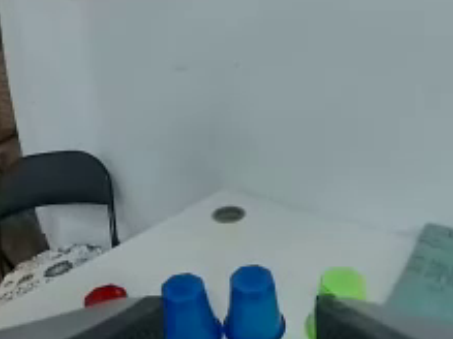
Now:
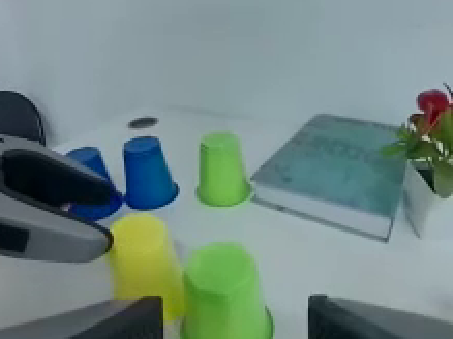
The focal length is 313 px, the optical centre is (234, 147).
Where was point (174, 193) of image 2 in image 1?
[281, 330]
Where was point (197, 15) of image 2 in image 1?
[296, 105]
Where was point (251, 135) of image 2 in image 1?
[353, 245]
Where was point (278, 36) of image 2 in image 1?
[389, 137]
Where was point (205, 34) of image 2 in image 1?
[304, 126]
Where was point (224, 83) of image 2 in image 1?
[321, 180]
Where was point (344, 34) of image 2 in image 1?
out of view
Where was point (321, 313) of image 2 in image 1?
on the gripper
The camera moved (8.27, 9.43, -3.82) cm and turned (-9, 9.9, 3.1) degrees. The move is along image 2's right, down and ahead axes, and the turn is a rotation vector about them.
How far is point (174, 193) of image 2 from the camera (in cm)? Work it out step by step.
Same point in image 1: (281, 330)
Lens distortion: too large to triangulate
Estimated depth: about 40.9 cm
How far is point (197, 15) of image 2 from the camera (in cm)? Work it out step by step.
Same point in image 1: (296, 105)
Lens distortion: too large to triangulate
Estimated depth: about 59.6 cm
